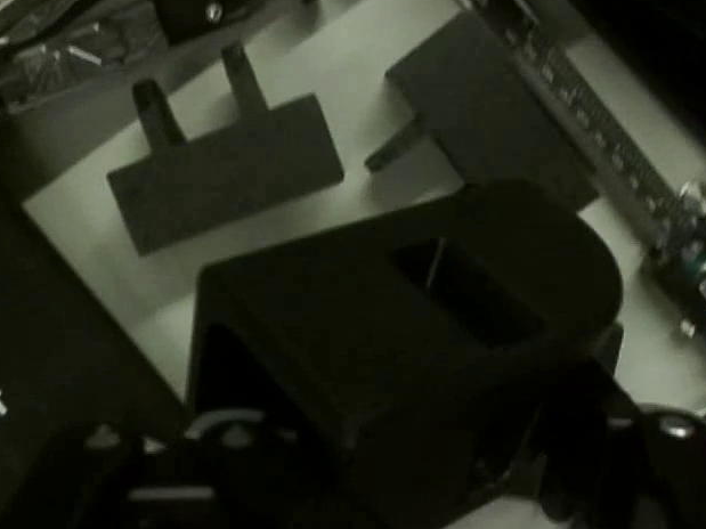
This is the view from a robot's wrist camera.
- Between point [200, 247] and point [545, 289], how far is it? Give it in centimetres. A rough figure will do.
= 20
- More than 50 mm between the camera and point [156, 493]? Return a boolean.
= true
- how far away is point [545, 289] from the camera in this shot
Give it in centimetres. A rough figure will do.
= 15
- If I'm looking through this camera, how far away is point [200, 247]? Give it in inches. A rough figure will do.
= 13
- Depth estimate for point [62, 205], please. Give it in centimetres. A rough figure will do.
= 32
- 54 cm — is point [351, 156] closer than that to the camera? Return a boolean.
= true
